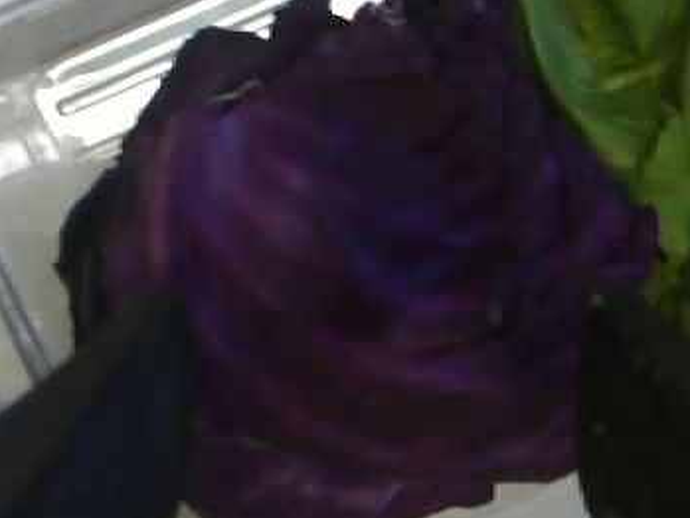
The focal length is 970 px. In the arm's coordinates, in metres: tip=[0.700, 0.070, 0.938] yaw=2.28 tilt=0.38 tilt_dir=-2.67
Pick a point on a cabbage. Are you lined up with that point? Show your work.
Cabbage: pixel (376, 224)
Where the gripper would land: (356, 298)
Offset right in the picture ≈ 0.004 m
Offset up in the picture ≈ 0.012 m
Picture right, in the arm's axes = (cos(yaw), sin(yaw)) = (cos(2.28), sin(2.28)) = (-0.651, 0.759)
Picture up, in the arm's axes = (-sin(yaw), cos(yaw)) = (-0.759, -0.651)
Move = offset right × picture right + offset up × picture up = 0.004 × (-0.651, 0.759) + 0.012 × (-0.759, -0.651) = (-0.012, -0.005) m
New position = tip + move = (0.700, 0.070) + (-0.012, -0.005) = (0.688, 0.065) m
Length of the move = √((-0.012)² + (-0.005)²) = 0.013 m
Lined up (within 0.02 m)? 0.013 < 0.02, so yes
